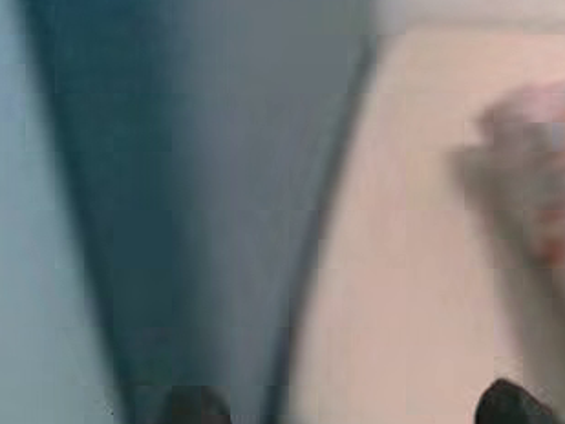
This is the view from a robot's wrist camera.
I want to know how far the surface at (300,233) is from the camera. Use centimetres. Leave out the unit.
75.0
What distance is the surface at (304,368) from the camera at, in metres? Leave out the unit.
0.651
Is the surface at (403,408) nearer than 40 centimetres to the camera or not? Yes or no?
No.
